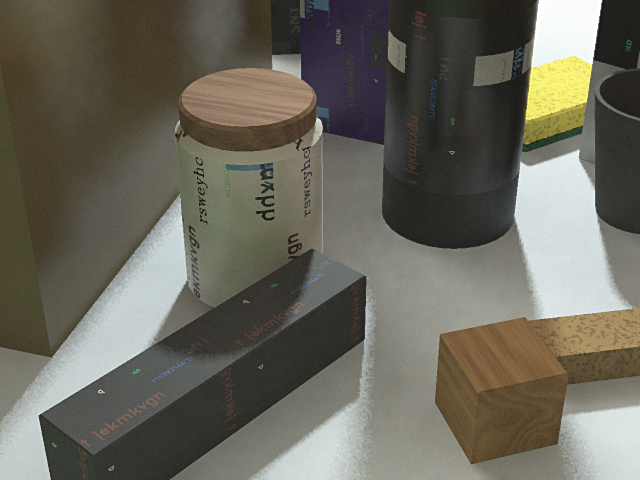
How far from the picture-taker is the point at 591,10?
102.9 cm

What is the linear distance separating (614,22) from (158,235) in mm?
332

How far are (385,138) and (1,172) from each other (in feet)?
0.827

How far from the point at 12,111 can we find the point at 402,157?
25.0 centimetres

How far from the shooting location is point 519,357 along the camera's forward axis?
1.757 ft

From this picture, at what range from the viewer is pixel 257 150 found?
1.897 feet

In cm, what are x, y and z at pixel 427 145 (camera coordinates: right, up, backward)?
(6.5, 5.7, -66.3)

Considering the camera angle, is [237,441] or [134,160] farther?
[134,160]

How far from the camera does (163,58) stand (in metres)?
0.692

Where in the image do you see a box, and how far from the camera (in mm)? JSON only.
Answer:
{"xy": [594, 344], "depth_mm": 585}

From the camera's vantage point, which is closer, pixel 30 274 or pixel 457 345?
pixel 457 345

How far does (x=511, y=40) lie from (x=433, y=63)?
0.151ft

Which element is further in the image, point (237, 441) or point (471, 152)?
point (471, 152)

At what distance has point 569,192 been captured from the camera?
29.74 inches

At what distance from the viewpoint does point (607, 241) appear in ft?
2.313

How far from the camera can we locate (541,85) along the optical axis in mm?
837

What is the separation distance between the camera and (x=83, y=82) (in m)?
0.594

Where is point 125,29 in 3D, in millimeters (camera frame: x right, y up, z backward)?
(-112, 121, -633)

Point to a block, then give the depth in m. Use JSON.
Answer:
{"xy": [500, 389], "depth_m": 0.517}
